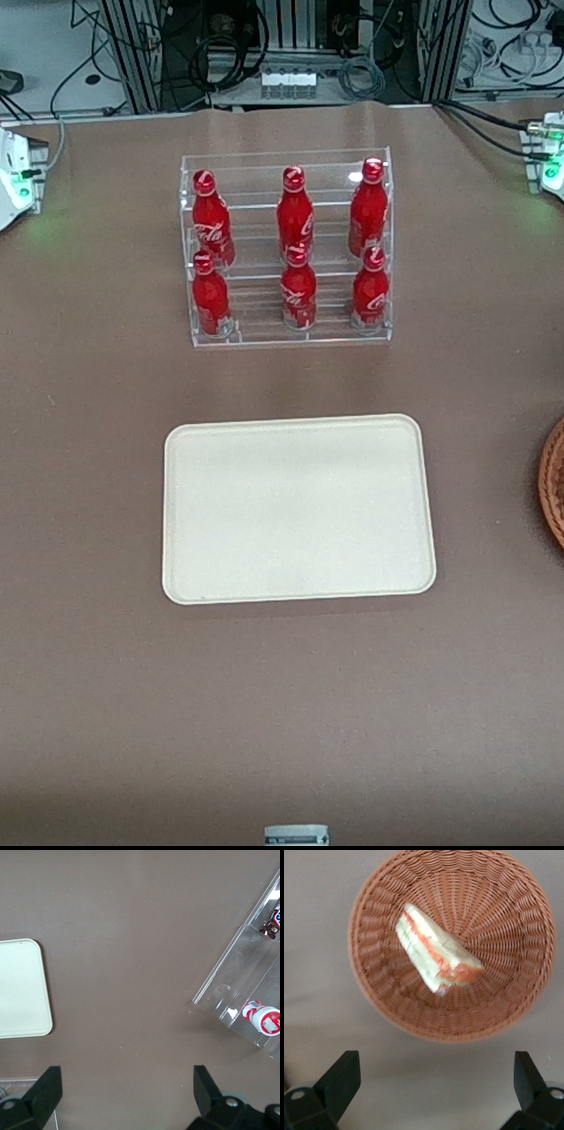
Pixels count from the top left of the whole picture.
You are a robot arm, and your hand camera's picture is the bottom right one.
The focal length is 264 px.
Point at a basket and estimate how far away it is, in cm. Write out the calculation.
Position in the image: (512, 906)
Edges: (349, 939), (555, 939)
Size in the image = 555 - 349 = 206 px
Actual size ≈ 28.6 cm
Depth = focal length × actual size / size in the image = 264 × 28.6 / 206 = 36.7 cm
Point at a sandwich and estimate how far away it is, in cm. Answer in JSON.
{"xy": [437, 948], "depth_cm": 32.0}
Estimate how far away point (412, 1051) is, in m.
0.479
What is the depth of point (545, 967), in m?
0.373
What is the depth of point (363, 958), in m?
0.384
